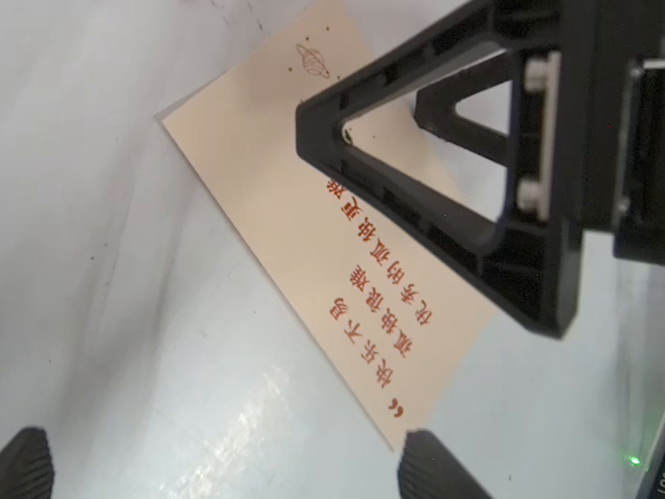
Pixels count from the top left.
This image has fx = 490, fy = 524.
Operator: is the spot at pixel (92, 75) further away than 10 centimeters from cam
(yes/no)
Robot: yes
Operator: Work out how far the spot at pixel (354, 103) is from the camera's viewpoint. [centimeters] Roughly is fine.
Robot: Roughly 13 centimeters.
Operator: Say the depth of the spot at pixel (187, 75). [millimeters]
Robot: 155 millimeters or so.
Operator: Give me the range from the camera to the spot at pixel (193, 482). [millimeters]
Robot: Close to 153 millimeters.
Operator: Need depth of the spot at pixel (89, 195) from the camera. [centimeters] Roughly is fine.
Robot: I'd say 14 centimeters.
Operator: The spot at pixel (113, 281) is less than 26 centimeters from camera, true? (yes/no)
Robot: yes
